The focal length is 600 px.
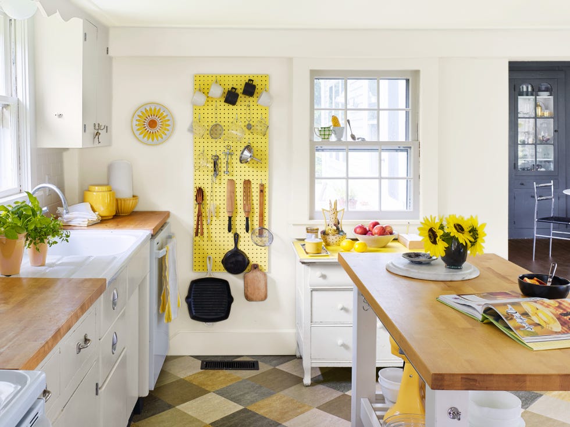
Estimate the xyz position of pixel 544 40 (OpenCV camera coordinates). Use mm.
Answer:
(1832, -1218, 4230)

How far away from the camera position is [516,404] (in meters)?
1.79

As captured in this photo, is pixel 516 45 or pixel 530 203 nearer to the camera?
pixel 516 45

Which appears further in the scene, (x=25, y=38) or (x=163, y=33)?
(x=163, y=33)

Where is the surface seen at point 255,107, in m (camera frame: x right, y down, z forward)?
(-0.21, -0.75, 4.26)

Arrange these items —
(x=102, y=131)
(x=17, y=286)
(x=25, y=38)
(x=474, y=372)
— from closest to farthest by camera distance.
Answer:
(x=474, y=372) → (x=17, y=286) → (x=25, y=38) → (x=102, y=131)

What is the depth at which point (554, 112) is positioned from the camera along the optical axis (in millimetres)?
8633

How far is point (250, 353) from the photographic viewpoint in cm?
440

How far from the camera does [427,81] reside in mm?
4242

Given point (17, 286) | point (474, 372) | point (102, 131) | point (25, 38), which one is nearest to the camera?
point (474, 372)

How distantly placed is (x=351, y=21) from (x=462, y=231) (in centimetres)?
232

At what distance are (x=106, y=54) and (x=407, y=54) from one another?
2072 mm

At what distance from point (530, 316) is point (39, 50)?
9.82ft

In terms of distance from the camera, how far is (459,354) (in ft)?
4.47

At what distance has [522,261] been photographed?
7316 mm

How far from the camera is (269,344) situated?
4406 mm

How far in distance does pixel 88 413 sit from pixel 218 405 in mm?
1474

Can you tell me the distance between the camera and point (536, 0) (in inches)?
136

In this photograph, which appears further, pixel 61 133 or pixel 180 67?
pixel 180 67

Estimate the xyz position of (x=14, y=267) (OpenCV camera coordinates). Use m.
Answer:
(-1.02, 0.20, 2.26)

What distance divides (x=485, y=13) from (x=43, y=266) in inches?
118

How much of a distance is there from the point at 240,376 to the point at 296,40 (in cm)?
233

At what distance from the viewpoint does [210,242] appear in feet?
14.3
